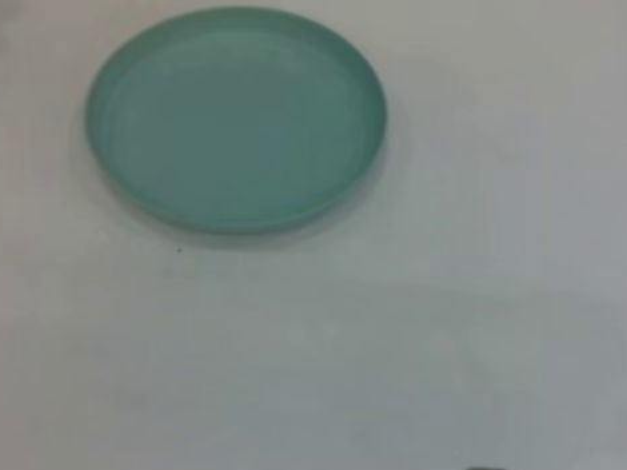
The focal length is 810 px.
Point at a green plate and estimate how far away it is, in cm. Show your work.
Location: (235, 119)
Edges: (87, 120), (386, 120)
Apparent size = 386 - 87 = 299 px
True size ≈ 20.6 cm
Depth = focal length · true size / apparent size = 810 · 20.6 / 299 = 55.8 cm
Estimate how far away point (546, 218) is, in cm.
55.2
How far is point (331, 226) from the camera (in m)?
0.54
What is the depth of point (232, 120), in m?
0.58
